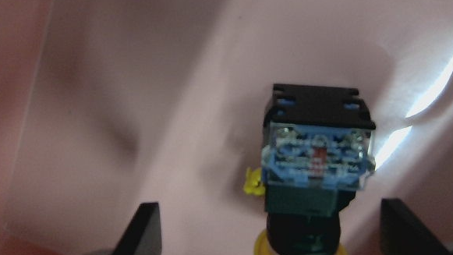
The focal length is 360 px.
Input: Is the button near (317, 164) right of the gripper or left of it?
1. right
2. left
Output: 1
